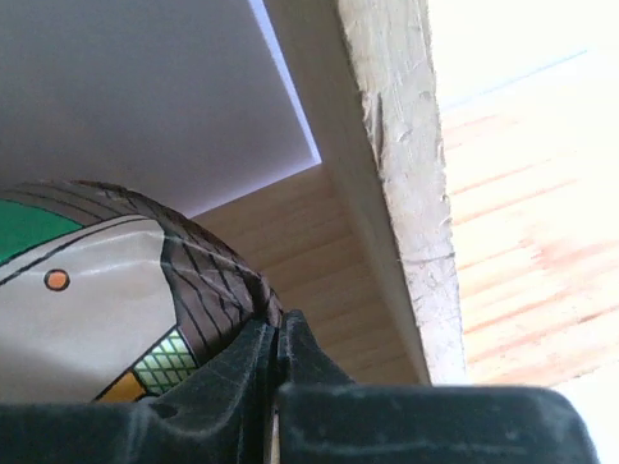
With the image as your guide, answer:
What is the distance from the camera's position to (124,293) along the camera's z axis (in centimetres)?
12.1

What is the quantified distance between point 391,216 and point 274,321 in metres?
0.04

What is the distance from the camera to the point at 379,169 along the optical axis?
0.10 meters

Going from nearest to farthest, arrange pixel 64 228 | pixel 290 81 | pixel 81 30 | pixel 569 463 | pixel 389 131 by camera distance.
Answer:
pixel 569 463, pixel 389 131, pixel 64 228, pixel 81 30, pixel 290 81

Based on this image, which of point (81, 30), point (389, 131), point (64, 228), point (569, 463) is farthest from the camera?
point (81, 30)

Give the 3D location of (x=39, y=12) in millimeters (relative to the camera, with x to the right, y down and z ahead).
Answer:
(-139, -113, 260)

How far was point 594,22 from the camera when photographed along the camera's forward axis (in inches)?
13.36

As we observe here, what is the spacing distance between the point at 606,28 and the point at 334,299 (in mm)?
260

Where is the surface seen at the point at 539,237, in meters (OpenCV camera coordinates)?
(0.126, 0.003, 0.278)

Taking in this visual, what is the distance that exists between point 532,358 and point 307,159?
201 mm

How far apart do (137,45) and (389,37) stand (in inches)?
9.57

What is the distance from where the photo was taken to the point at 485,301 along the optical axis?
263 mm

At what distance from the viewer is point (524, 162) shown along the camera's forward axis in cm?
31.3

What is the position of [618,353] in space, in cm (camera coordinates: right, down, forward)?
(14.1, 5.6, 22.8)

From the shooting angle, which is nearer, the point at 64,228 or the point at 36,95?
the point at 64,228

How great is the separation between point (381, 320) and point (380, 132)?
18.9cm

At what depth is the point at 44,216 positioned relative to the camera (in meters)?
0.12

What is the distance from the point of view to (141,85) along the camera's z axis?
0.30 meters

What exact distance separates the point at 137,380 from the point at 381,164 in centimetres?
7.4

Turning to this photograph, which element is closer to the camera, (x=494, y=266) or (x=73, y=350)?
(x=73, y=350)

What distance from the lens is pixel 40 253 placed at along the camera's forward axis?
0.12 meters

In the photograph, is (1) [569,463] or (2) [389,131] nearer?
(1) [569,463]

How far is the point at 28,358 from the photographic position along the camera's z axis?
0.11m
